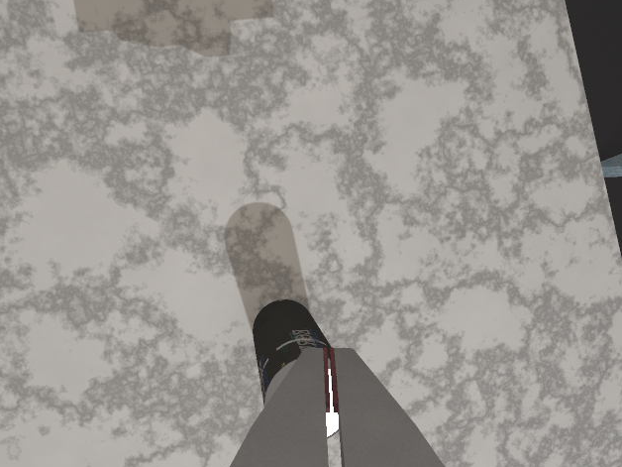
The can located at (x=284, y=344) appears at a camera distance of 26.9 centimeters.
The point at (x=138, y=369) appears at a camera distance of 35.5 centimeters.
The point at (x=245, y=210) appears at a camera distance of 35.7 centimeters.
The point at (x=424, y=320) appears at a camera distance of 39.8 centimeters.
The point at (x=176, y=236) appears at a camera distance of 34.9 centimeters.
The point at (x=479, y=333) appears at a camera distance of 41.1 centimeters.
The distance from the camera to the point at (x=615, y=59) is 137.2 centimeters.
